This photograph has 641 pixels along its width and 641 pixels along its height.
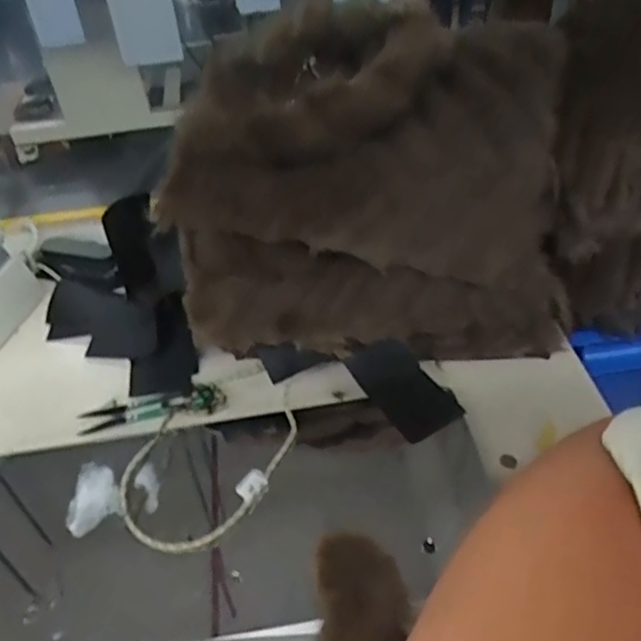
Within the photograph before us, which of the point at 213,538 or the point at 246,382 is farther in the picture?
the point at 246,382

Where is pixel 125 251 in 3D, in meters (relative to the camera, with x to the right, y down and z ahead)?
(-0.165, -0.059, 0.531)

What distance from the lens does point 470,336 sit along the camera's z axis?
48.2 centimetres

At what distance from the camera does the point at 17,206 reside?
2528mm

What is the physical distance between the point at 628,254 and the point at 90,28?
2093 mm

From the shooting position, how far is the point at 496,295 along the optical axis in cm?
45.9

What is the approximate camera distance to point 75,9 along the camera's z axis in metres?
2.033

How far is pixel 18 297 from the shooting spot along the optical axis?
58.8 cm

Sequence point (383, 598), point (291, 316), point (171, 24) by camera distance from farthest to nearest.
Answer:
point (171, 24) → point (291, 316) → point (383, 598)

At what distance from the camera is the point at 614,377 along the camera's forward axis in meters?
0.627

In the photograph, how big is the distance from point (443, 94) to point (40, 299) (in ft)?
1.354

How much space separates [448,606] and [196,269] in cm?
28.0

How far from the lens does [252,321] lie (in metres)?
0.446

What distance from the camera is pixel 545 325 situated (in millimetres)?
490

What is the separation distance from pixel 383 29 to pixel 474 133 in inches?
3.64

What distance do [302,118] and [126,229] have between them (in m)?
0.189

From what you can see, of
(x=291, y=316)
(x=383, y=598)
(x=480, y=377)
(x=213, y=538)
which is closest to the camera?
(x=383, y=598)

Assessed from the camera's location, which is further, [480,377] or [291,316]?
[480,377]

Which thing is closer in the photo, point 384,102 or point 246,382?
point 384,102

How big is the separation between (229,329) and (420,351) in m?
0.153

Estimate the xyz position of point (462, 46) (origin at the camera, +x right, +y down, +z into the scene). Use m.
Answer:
(0.099, -0.191, 0.438)

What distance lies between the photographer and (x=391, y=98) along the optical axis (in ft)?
1.364

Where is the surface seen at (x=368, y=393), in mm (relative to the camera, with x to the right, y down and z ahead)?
(36, 55, 475)
